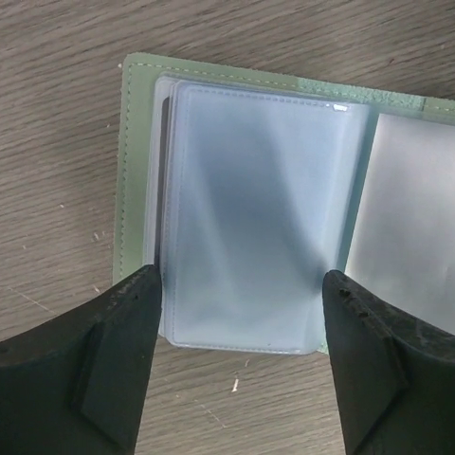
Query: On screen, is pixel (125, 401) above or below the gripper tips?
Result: below
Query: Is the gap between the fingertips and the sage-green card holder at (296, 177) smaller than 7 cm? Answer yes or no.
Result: yes
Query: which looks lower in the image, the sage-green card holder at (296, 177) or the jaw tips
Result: the jaw tips
